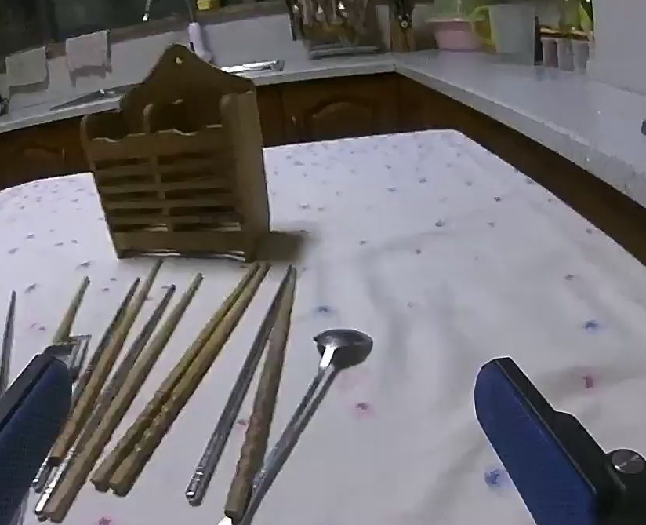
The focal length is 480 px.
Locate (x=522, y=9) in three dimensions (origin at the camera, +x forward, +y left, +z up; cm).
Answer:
(104.1, -53.0, 62.8)

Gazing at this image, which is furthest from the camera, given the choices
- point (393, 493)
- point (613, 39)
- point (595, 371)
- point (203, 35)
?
point (203, 35)

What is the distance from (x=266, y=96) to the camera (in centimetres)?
136.5

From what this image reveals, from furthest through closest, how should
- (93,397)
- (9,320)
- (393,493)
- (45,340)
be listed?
1. (9,320)
2. (45,340)
3. (93,397)
4. (393,493)

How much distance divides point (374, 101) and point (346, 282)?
1159 millimetres

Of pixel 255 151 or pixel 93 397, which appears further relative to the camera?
pixel 255 151

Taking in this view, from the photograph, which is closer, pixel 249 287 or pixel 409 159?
pixel 249 287

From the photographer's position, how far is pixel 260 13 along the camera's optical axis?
67.32 inches

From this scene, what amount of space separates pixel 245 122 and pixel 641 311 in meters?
0.328

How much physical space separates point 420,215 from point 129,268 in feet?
0.881

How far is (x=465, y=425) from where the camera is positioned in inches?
8.62

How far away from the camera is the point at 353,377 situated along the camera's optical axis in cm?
26.0

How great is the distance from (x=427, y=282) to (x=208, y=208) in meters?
0.185

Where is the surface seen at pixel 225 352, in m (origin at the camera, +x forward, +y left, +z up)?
(0.290, 0.059, -0.056)

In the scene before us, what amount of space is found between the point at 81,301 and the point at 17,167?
138.5 centimetres

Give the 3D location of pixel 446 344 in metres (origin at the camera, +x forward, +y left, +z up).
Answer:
(0.276, -0.073, -0.048)

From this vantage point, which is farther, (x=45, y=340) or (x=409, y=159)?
(x=409, y=159)

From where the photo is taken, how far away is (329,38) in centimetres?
162.6

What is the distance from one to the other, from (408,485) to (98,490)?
0.142 meters

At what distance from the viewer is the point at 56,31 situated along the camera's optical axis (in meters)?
1.817

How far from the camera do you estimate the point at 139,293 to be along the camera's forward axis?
359 mm

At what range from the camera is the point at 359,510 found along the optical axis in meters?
0.184

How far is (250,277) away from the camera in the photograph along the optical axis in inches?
14.61
